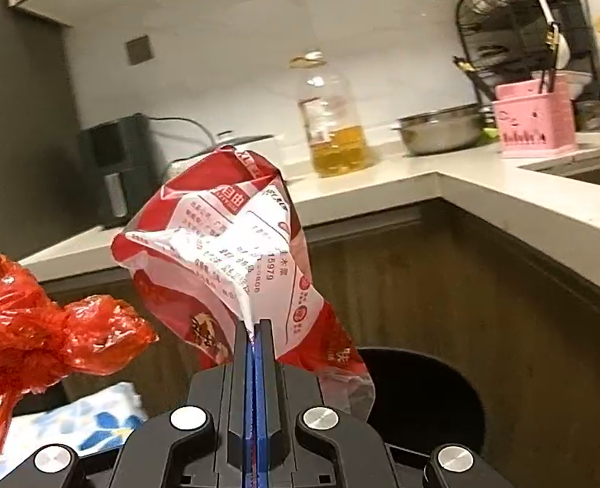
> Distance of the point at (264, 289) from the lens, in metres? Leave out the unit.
0.147
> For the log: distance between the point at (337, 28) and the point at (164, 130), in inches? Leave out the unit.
25.7
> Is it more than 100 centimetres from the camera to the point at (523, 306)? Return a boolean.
False
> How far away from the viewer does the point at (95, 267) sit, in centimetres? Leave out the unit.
84.8
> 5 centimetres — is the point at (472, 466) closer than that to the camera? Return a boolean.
False
